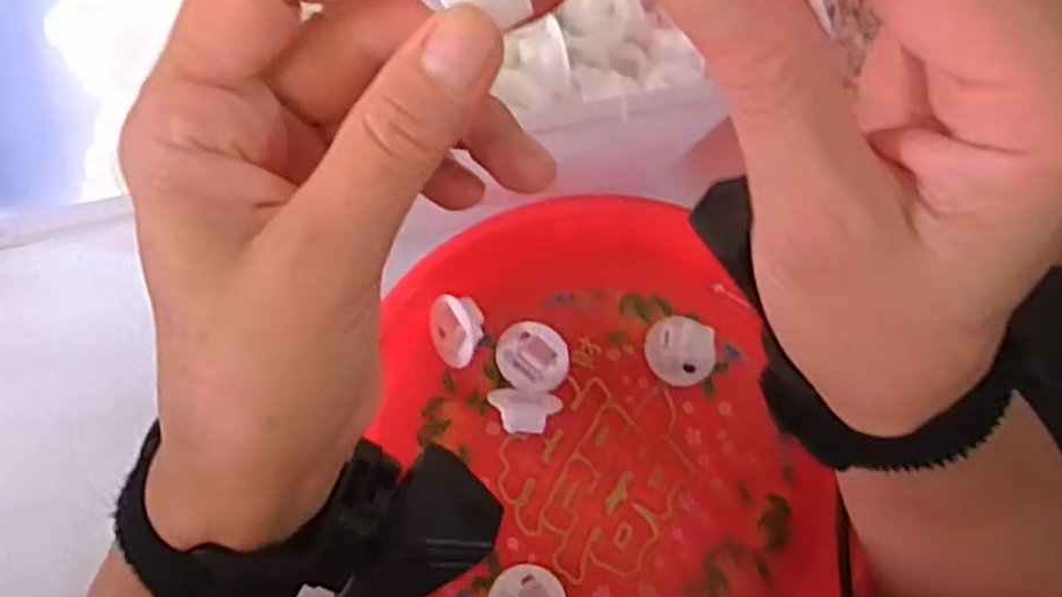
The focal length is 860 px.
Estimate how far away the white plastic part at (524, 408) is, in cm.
39.4
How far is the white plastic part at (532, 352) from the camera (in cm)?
39.9
